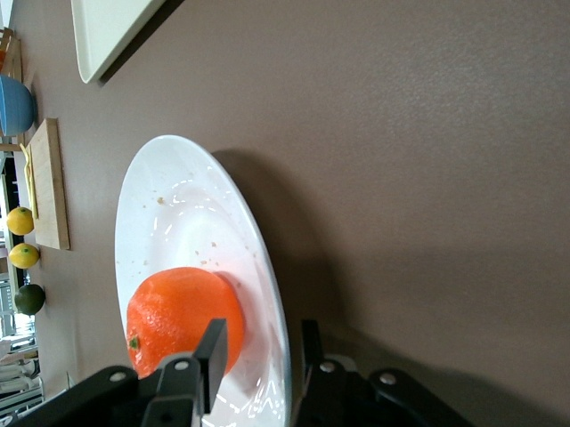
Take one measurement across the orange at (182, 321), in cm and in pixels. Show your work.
Actual size ≈ 6.7 cm
Opposite edges: (127, 324), (242, 318)
Size in the image = √((242 - 127)² + (324 - 318)²) = 115 px
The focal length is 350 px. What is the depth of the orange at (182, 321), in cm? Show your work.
Distance = focal length · actual size / size in the image = 350 · 6.7 / 115 = 20.4 cm
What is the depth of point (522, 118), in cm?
10.4
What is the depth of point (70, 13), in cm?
48.3
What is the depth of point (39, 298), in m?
0.964
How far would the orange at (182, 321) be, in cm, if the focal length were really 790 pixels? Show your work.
Distance = focal length · actual size / size in the image = 790 · 6.7 / 115 = 46.0 cm
